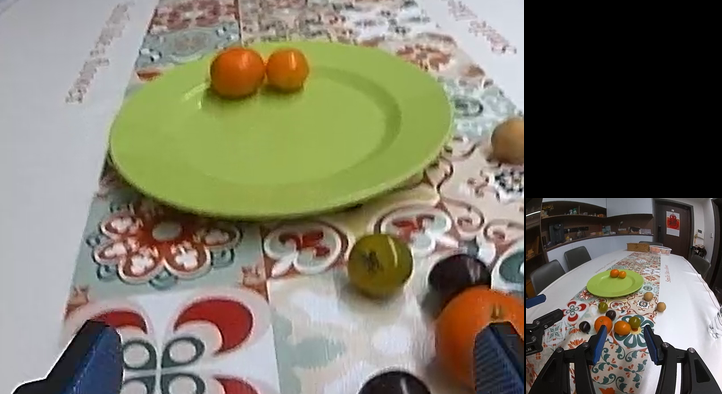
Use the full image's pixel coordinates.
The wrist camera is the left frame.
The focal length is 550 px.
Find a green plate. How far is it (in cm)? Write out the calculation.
Position in the image: (294, 157)
Edges: (108, 141), (454, 120)
Apparent size = sqrt((454 - 108)^2 + (141 - 120)^2) = 347 px
Real size: about 21.4 cm
Distance from the camera = focal length * real size / apparent size = 550 * 21.4 / 347 = 33.9 cm
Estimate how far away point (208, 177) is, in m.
0.313
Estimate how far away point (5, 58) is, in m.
0.548
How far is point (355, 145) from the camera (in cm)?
33.6
